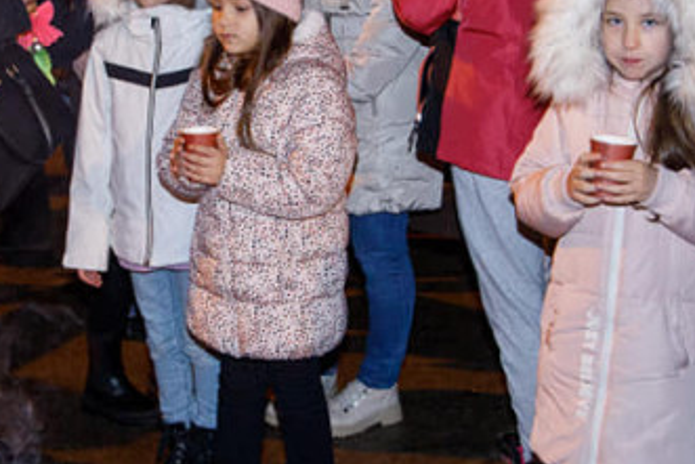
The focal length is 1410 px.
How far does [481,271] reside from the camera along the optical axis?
486 cm

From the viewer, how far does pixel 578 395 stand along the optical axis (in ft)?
12.7

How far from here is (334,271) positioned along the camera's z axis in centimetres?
439

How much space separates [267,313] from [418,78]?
138 centimetres

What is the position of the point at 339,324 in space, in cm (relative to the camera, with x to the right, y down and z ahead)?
(-3, 29, 443)

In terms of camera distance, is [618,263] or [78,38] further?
[78,38]

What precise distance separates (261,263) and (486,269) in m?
0.89

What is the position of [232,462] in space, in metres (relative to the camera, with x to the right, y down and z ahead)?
(-0.38, 0.75, 4.61)

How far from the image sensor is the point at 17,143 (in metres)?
4.97

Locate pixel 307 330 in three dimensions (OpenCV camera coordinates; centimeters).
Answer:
(-12, 30, 433)

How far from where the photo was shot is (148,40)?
187 inches

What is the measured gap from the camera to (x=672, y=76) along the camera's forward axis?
3.79 meters

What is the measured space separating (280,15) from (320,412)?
1256mm

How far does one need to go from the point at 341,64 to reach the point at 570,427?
1.32 metres

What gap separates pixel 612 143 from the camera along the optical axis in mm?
3420

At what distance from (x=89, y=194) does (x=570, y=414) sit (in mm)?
1877

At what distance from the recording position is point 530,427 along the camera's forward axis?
4.93 m

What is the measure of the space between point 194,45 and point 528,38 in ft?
3.71

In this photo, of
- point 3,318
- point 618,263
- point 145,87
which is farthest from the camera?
point 3,318

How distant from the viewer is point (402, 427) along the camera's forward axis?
5.69 meters

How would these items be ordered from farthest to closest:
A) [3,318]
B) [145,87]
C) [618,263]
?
[3,318] → [145,87] → [618,263]

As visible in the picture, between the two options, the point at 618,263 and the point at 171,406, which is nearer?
the point at 618,263
